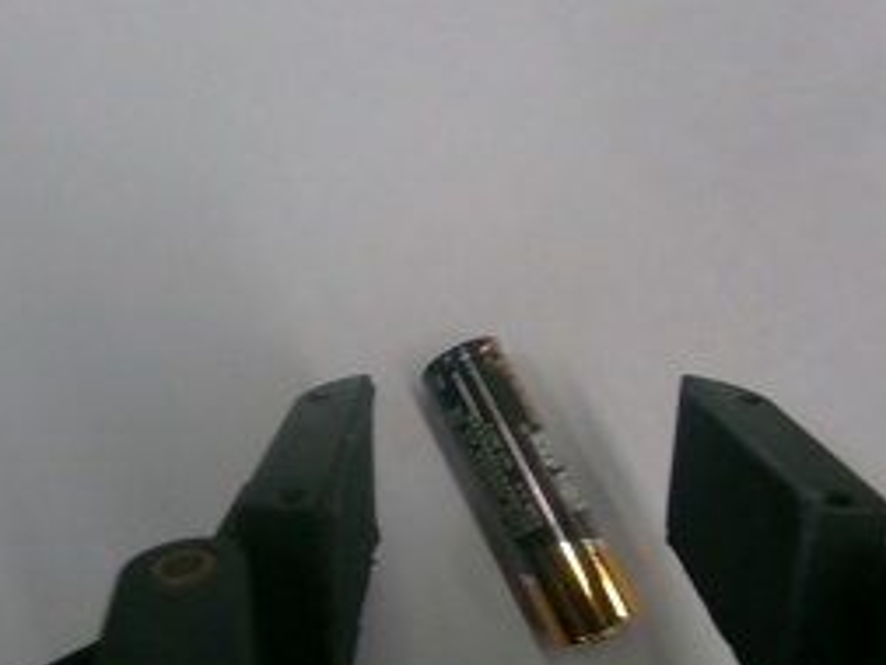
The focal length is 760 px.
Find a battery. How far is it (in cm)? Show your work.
Location: (572, 586)
Edge pixels: (452, 348), (598, 639)
Size in the image = sqrt((598 - 452)^2 + (639 - 348)^2) = 326 px
Real size ≈ 5.2 cm
Distance from the camera = focal length * real size / size in the image = 760 * 5.2 / 326 = 12.1 cm
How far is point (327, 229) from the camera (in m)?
0.142
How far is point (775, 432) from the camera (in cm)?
8.1
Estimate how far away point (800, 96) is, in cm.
14.2
